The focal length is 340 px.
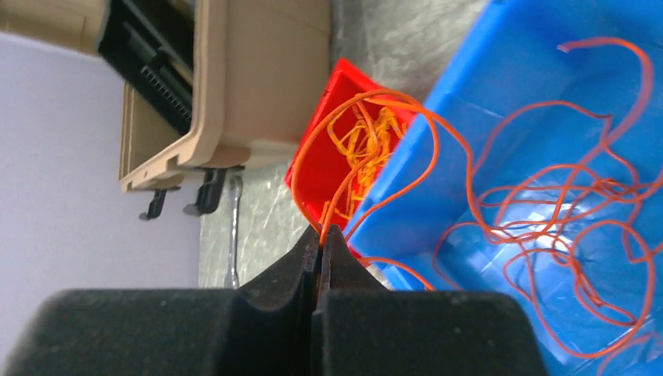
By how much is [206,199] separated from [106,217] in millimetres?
474

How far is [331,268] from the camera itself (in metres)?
0.09

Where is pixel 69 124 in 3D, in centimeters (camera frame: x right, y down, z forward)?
(-54.6, -12.7, 68.4)

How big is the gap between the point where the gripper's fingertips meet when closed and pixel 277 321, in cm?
10.5

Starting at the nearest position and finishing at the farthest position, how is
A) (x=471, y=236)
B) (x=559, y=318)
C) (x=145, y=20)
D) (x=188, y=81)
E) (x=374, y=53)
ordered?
(x=559, y=318) < (x=471, y=236) < (x=374, y=53) < (x=145, y=20) < (x=188, y=81)

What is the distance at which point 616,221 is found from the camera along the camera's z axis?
187 millimetres

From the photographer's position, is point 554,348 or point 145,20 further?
point 145,20

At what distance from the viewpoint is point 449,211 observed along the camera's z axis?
0.885 feet

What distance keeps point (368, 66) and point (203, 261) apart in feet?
1.93

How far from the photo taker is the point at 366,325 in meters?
0.03

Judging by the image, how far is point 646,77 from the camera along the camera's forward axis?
7.80 inches

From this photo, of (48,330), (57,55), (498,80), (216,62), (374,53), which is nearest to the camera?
(48,330)

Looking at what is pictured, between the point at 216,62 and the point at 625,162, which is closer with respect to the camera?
the point at 625,162

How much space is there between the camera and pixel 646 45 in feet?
0.64

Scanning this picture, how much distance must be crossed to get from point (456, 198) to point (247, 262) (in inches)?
17.15

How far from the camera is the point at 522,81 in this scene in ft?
0.66

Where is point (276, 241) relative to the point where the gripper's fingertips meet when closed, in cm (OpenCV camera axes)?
(-8.9, 6.6, 37.5)

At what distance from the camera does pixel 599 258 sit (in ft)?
0.69

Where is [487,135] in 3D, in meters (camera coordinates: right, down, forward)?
(0.099, -0.033, 0.224)

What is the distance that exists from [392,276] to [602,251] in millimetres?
142

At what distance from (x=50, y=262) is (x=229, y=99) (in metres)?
0.60

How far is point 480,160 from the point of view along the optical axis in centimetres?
24.0

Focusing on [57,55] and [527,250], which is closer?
[527,250]

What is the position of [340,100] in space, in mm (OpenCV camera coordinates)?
(3, -81, 320)

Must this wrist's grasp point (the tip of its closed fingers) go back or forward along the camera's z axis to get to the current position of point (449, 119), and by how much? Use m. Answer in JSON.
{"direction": "forward", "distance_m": 0.045}

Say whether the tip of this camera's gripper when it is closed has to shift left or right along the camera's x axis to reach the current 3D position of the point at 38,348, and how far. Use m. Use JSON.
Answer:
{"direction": "left", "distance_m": 0.021}

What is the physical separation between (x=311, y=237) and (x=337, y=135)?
0.24 meters
